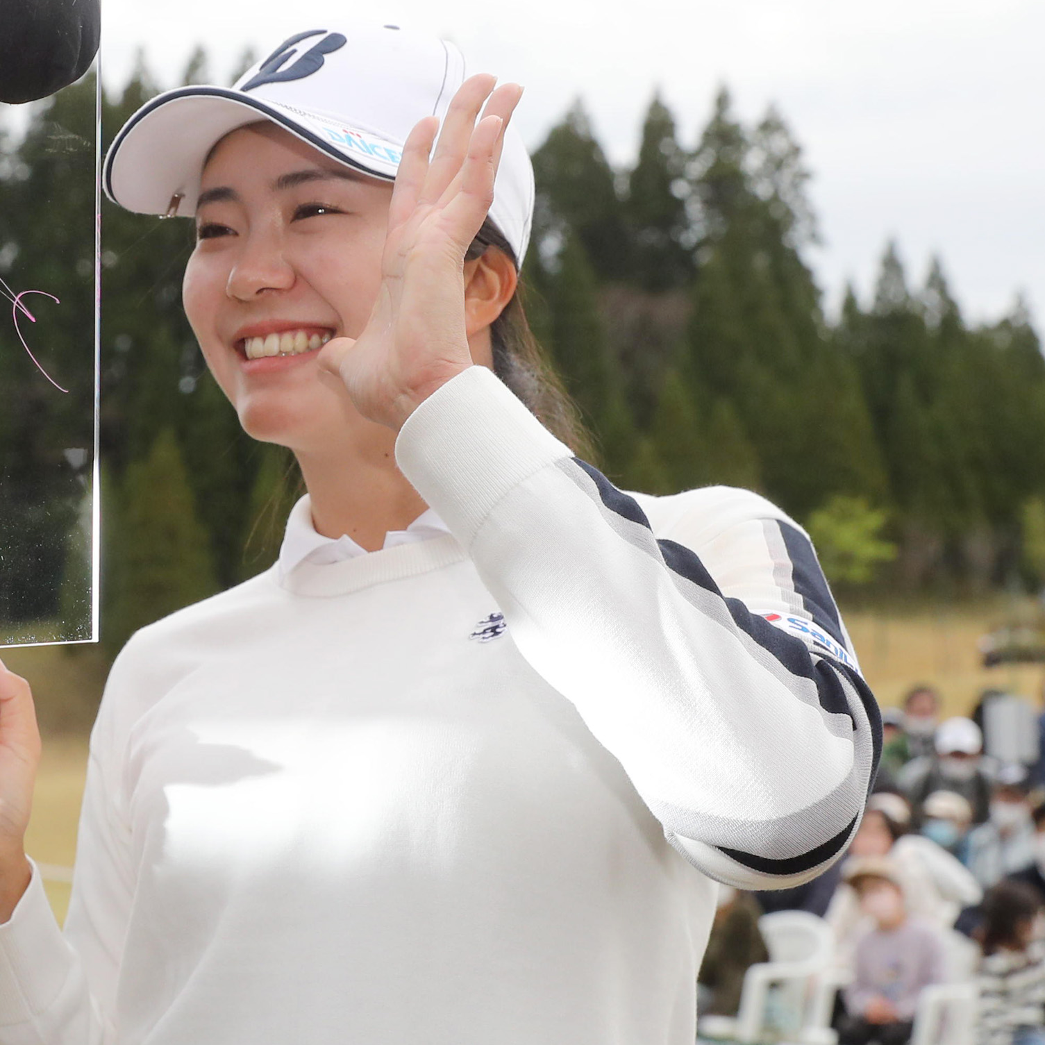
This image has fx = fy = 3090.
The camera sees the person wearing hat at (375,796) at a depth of 1812 mm.
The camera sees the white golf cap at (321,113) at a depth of 1973 mm.
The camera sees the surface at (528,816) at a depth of 1785 mm.
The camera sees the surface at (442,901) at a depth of 1776 mm.
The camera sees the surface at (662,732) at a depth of 1674 mm.
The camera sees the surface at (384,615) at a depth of 1927 mm.
